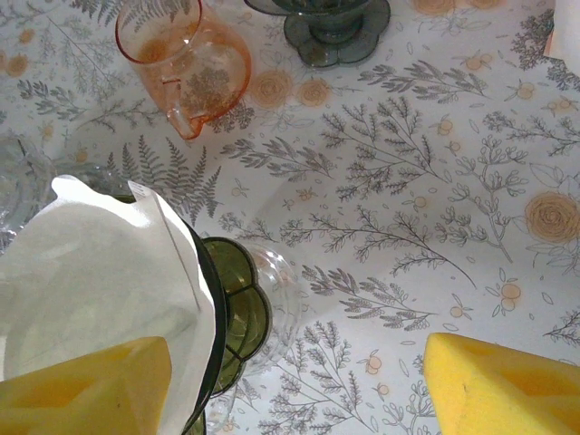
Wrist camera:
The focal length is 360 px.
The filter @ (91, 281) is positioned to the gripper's left.
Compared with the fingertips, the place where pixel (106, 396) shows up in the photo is lower.
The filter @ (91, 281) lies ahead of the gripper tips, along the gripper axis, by 1.7 inches.
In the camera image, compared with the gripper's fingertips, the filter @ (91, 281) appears higher.
